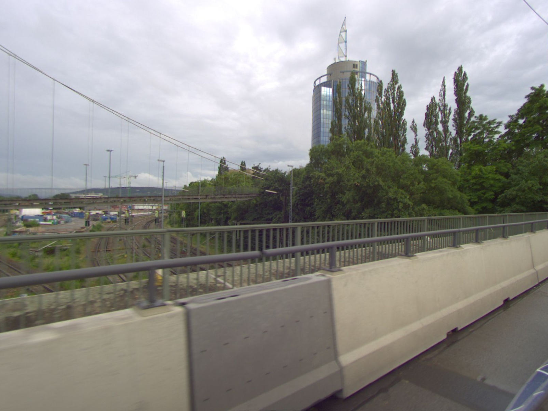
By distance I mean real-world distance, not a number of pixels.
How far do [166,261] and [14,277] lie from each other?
19.3m

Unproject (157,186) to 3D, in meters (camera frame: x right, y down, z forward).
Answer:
(-15.54, -2.47, 45.30)

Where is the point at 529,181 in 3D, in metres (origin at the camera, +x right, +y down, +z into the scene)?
(26.58, -2.46, 35.34)

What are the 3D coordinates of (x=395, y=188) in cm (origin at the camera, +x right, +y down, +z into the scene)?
(1070, -144, 2996)

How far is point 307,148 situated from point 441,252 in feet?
123

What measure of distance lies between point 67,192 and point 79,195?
488cm

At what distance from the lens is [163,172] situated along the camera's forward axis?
38.5 meters

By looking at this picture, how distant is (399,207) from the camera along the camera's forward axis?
2974cm

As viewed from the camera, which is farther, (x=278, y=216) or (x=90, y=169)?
(x=278, y=216)

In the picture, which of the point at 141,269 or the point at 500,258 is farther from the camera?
the point at 141,269

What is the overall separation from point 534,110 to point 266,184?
3884cm

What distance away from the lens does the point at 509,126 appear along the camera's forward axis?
49478 millimetres

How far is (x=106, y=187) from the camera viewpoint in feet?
138

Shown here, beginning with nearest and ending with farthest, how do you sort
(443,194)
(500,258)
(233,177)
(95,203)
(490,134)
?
(500,258)
(443,194)
(95,203)
(490,134)
(233,177)

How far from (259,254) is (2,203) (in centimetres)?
3311

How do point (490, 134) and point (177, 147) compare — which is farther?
point (177, 147)

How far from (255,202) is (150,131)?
19787mm

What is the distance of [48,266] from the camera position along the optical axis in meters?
47.8

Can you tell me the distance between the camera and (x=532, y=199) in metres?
34.5

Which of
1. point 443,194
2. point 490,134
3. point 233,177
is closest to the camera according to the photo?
point 443,194

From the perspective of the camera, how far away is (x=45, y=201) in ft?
127

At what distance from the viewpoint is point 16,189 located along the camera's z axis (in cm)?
3711

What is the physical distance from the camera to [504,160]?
1716 inches
